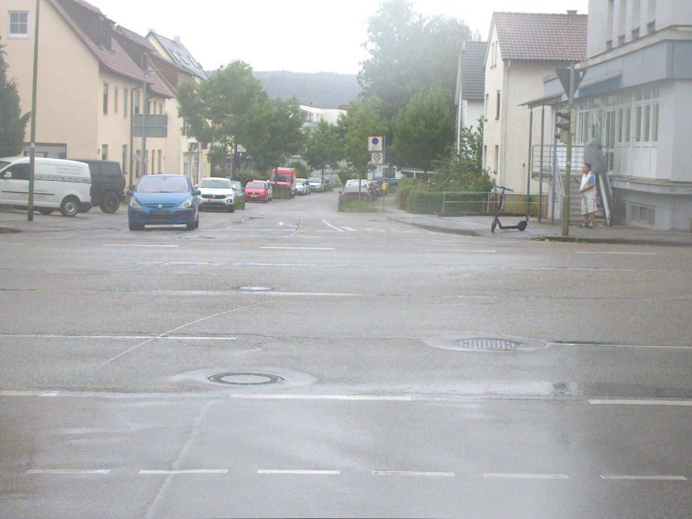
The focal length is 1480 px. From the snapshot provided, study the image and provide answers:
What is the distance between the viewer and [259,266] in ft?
80.5

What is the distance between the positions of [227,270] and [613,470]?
47.9 feet

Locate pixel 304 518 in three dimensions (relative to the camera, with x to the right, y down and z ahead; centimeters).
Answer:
(-22, 135, 780)

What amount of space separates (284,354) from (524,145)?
60378mm

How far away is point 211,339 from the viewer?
1603cm

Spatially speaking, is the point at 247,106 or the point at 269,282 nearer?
the point at 269,282

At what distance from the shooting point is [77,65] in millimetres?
65504

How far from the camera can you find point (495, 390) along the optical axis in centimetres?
1317

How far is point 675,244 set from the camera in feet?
105

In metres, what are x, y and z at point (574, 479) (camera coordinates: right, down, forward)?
(1.39, 1.34, 9.07)

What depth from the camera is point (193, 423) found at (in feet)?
36.5

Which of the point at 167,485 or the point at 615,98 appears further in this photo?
the point at 615,98

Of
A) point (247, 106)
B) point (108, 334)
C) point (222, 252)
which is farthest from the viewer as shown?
point (247, 106)

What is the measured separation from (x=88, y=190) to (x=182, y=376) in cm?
3513

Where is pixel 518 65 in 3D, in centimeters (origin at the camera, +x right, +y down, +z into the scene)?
(860, -961, 7401)

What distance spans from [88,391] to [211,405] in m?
1.34

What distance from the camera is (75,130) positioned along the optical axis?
65679 mm

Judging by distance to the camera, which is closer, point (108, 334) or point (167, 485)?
point (167, 485)

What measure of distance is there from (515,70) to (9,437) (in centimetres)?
6544

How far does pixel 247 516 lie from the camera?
785 cm

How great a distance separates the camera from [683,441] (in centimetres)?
1074

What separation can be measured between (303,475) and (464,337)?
7.19 meters

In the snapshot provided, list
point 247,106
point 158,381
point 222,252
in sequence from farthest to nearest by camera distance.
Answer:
point 247,106
point 222,252
point 158,381
